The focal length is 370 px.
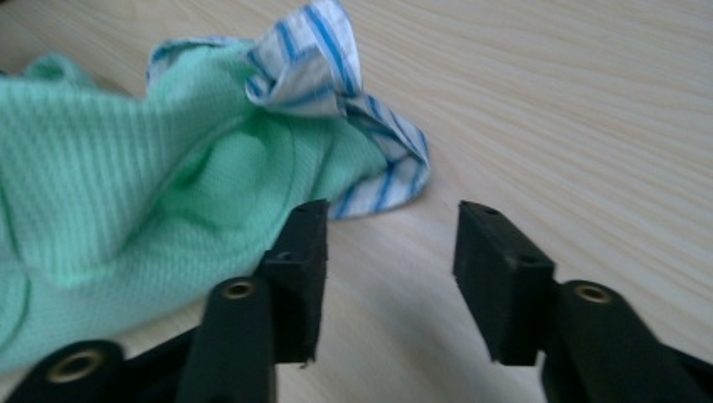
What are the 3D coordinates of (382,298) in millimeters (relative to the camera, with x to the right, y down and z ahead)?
(10, 37, 138)

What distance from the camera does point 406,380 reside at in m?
0.12

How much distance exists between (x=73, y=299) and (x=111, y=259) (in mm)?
19

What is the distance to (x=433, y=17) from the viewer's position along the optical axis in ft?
0.71

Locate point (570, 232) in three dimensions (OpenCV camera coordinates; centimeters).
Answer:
(8.7, 1.3, 14.7)

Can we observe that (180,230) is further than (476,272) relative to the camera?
Yes

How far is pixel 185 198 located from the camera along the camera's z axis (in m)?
0.13

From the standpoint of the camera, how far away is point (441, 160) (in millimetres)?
167

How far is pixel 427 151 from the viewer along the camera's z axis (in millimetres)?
168

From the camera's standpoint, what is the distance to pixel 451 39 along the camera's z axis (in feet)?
0.68

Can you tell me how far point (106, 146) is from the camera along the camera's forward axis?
102 mm

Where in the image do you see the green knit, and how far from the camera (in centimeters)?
[126, 192], 10.8 centimeters

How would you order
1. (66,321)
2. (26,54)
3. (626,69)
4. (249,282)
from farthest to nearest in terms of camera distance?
1. (26,54)
2. (626,69)
3. (66,321)
4. (249,282)

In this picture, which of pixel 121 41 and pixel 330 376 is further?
pixel 121 41

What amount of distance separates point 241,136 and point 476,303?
10.0 centimetres

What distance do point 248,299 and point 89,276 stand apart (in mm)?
81

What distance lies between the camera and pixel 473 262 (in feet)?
0.29

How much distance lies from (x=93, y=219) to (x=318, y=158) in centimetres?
7.6
